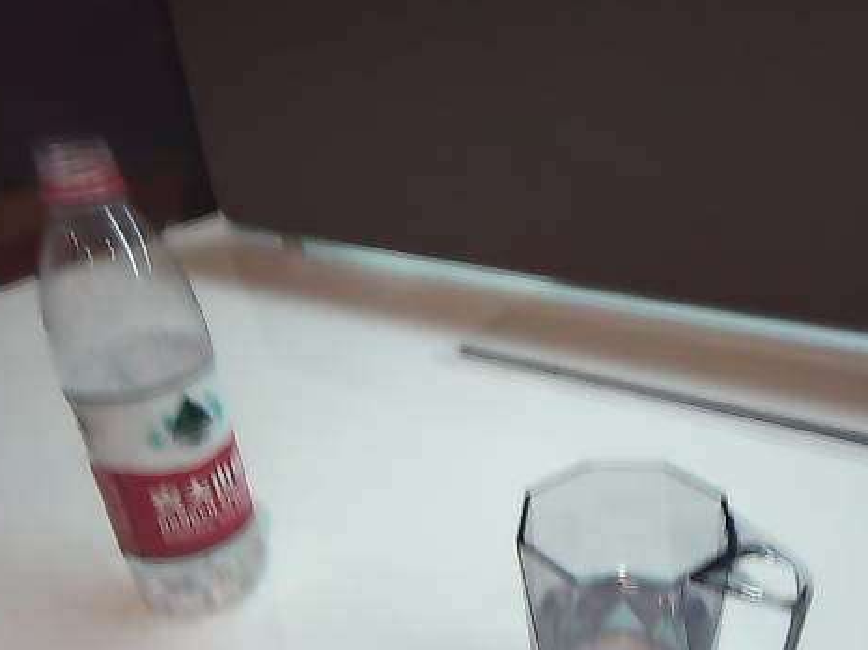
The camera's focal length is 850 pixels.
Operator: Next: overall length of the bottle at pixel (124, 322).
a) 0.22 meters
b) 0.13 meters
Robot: a
